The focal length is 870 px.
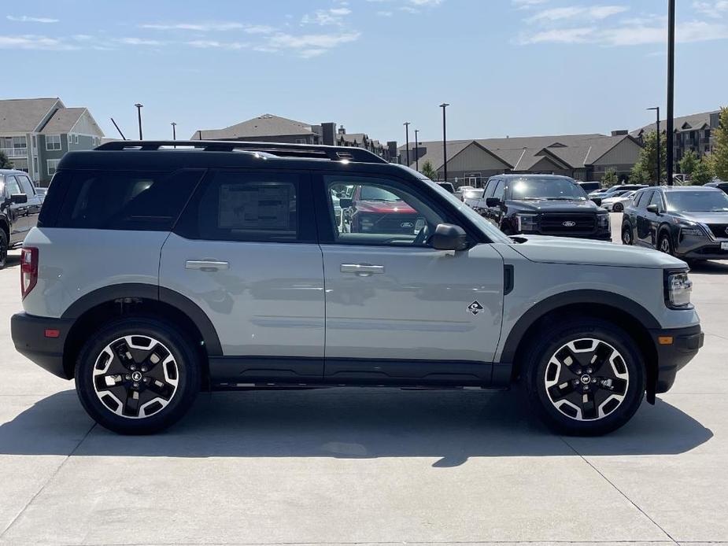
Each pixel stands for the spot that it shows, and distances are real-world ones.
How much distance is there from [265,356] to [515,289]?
175 centimetres

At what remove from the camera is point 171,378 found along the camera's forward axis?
5.91 metres

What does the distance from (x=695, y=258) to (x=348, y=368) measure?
12549mm

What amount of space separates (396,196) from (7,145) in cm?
8035

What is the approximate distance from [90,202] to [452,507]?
3.25 meters

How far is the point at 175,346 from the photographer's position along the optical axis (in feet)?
19.2

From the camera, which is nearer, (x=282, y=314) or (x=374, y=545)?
(x=374, y=545)

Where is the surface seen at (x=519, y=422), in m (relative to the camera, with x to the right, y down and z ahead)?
(1.13, 1.09, 6.33)

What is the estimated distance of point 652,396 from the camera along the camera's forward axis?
6.15 m

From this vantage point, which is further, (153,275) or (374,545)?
(153,275)

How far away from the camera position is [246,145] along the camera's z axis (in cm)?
643

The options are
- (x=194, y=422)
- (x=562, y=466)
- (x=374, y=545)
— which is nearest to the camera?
(x=374, y=545)

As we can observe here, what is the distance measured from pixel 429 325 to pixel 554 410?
103 cm

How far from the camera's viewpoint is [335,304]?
5832mm

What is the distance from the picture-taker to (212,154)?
6.05m

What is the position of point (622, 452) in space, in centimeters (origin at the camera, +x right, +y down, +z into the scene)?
(167, 116, 561)

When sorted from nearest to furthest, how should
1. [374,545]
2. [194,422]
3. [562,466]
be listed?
[374,545]
[562,466]
[194,422]

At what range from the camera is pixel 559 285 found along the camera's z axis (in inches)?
230

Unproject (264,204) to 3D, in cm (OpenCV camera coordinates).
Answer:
(-69, -47, 602)

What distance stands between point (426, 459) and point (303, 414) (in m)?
1.42

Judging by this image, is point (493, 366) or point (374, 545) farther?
point (493, 366)

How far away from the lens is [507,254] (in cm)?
588

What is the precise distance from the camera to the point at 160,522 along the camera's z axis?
4375 mm
